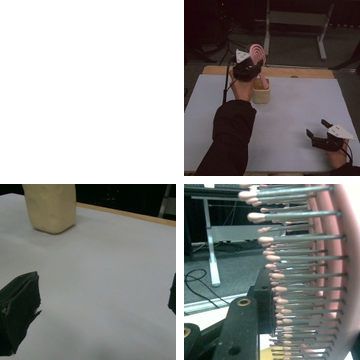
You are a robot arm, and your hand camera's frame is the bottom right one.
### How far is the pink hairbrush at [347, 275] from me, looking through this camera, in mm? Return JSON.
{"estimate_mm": 53}

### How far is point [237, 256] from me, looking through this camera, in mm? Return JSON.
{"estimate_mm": 1814}

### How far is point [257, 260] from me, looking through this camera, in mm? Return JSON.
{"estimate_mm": 1786}

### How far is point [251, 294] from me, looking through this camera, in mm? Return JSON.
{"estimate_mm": 85}

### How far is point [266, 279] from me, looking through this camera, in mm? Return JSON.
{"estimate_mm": 90}

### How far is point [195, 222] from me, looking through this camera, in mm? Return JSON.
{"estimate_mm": 1553}

